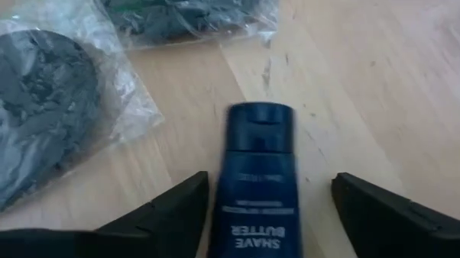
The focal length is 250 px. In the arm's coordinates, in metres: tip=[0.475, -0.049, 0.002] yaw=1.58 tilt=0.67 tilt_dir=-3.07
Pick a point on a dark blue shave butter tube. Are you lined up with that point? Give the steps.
Dark blue shave butter tube: pixel (258, 190)
Where the gripper would land if lowered straight down: (269, 181)
Error right in the picture ≈ -0.005 m
Error up in the picture ≈ -0.007 m
Picture right, in the arm's axes = (cos(yaw), sin(yaw)) = (cos(1.58), sin(1.58)) = (-0.009, 1.000)
Picture up, in the arm's axes = (-sin(yaw), cos(yaw)) = (-1.000, -0.009)
Move = error right × picture right + error up × picture up = -0.005 × (-0.009, 1.000) + (-0.007) × (-1.000, -0.009) = (0.007, -0.005) m
New position = tip + move = (0.475, -0.049) + (0.007, -0.005) = (0.482, -0.054) m
Distance to move = √(0.007² + (-0.005)²) = 0.009 m
Lined up (within 0.02 m)? 0.009 < 0.02, so yes
